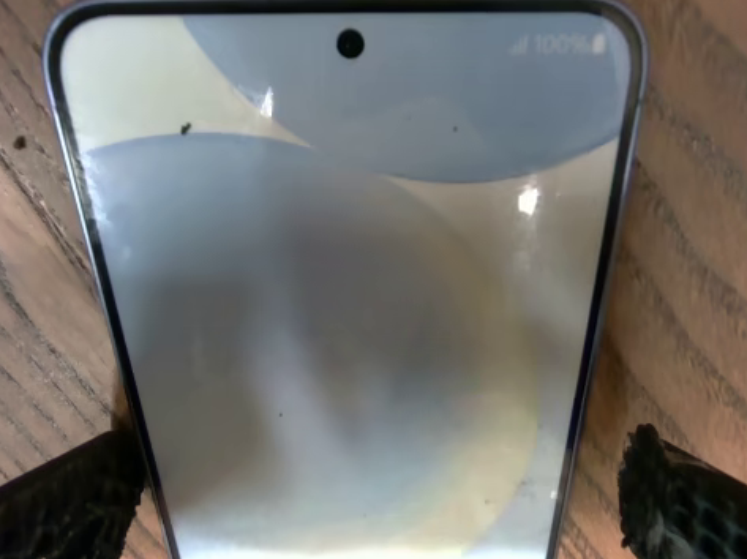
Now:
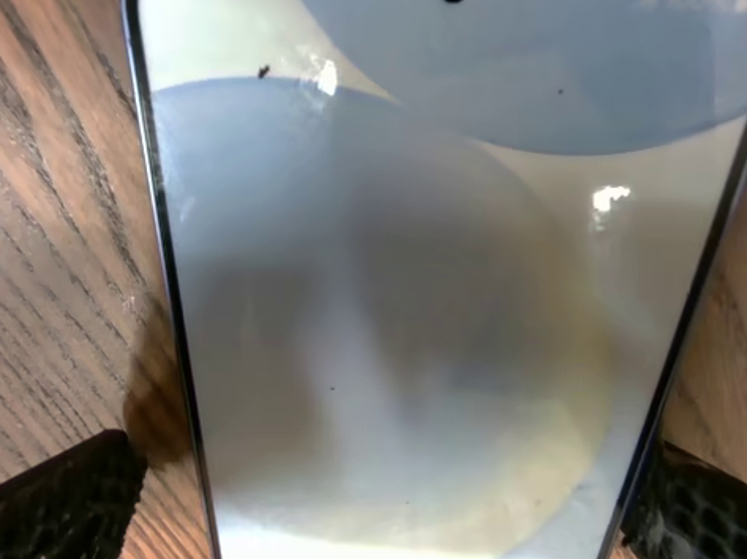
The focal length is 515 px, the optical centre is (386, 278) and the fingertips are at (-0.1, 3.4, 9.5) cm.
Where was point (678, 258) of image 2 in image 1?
[581, 259]
